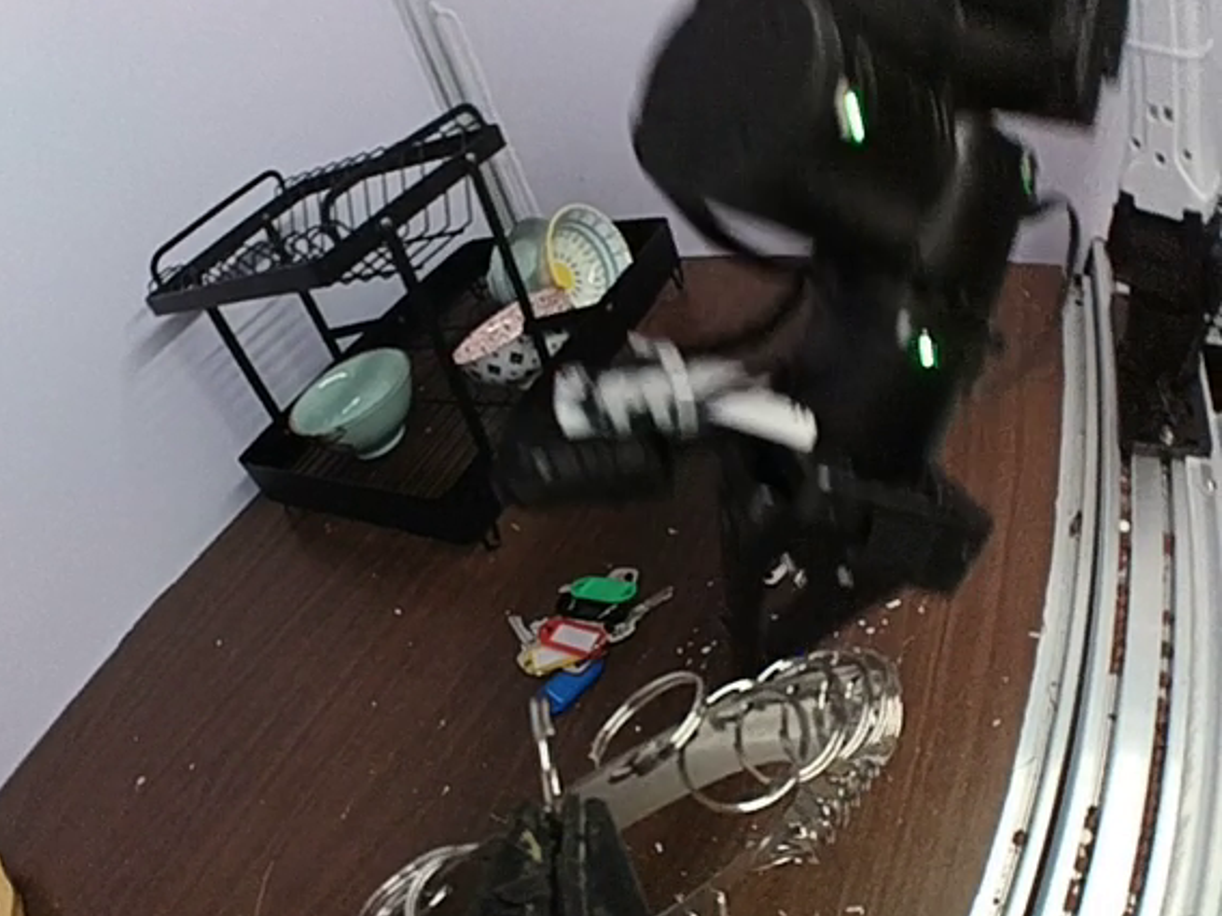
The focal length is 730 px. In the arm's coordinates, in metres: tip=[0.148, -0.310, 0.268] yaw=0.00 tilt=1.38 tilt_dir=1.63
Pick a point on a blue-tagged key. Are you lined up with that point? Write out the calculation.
Blue-tagged key: pixel (567, 684)
Spot straight below the gripper: below the image
Gap right in the image ≈ -0.079 m
Gap up in the image ≈ 0.211 m
Image right, in the arm's axes = (cos(yaw), sin(yaw)) = (cos(0.00), sin(0.00)) = (1.000, 0.000)
Image up, in the arm's axes = (-sin(yaw), cos(yaw)) = (0.000, 1.000)
Move = gap right × image right + gap up × image up = -0.079 × (1.000, 0.000) + 0.211 × (0.000, 1.000) = (-0.079, 0.211) m
Goal = tip + move = (0.148, -0.310) + (-0.079, 0.211) = (0.069, -0.099) m
Distance to move = √((-0.079)² + 0.211²) = 0.225 m
Lined up (within 0.02 m)? 0.225 ≥ 0.02, so no
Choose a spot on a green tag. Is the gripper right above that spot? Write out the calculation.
Green tag: pixel (606, 591)
Spot straight below the gripper: below the image
Gap right in the image ≈ -0.050 m
Gap up in the image ≈ 0.272 m
Image right, in the arm's axes = (cos(yaw), sin(yaw)) = (cos(0.00), sin(0.00)) = (1.000, 0.000)
Image up, in the arm's axes = (-sin(yaw), cos(yaw)) = (0.000, 1.000)
Move = gap right × image right + gap up × image up = -0.050 × (1.000, 0.000) + 0.272 × (0.000, 1.000) = (-0.050, 0.272) m
Goal = tip + move = (0.148, -0.310) + (-0.050, 0.272) = (0.098, -0.038) m
Distance to move = √((-0.050)² + 0.272²) = 0.277 m
Lined up (within 0.02 m)? 0.277 ≥ 0.02, so no
